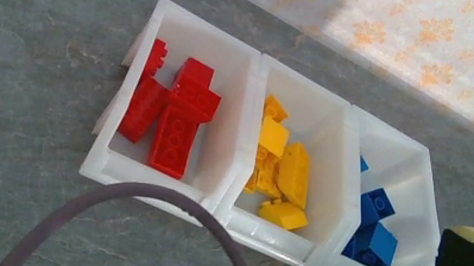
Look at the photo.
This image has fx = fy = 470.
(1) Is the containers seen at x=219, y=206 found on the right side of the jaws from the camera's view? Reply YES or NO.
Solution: YES
